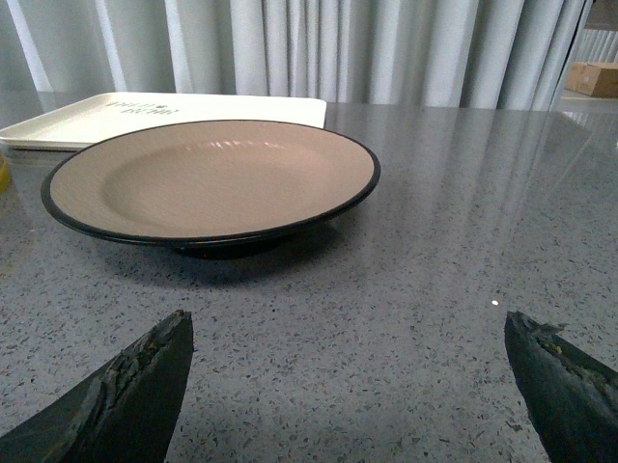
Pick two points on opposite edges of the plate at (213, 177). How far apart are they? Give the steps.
Physical size: about 19.9 cm
Edge pixels: (42, 189), (373, 189)
Apparent size = 373 - 42 = 331 px
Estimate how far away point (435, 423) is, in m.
0.155
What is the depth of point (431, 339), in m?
0.196
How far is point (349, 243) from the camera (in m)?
0.277
